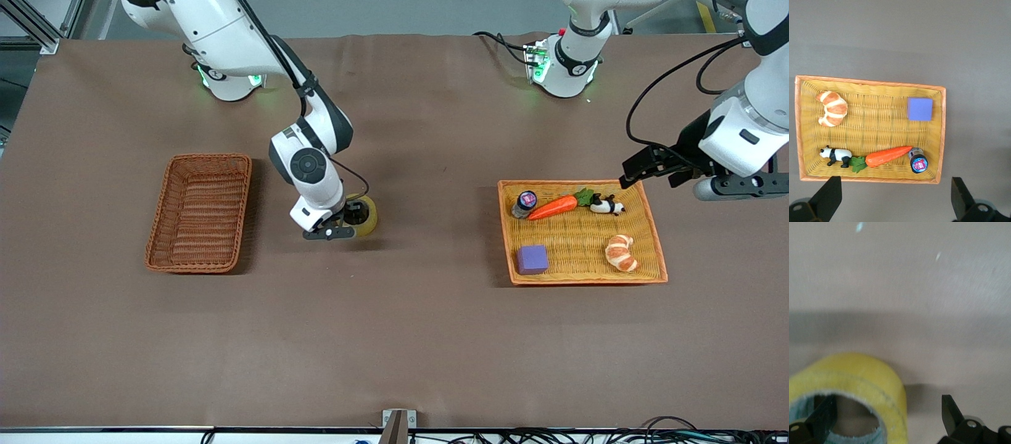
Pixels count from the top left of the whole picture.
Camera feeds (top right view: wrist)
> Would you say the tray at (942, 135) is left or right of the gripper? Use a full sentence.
Compared with the jaws, the tray at (942, 135) is off to the right.
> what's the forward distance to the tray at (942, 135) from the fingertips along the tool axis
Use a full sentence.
The approach depth from the fingertips to the tray at (942, 135) is about 36.3 cm.
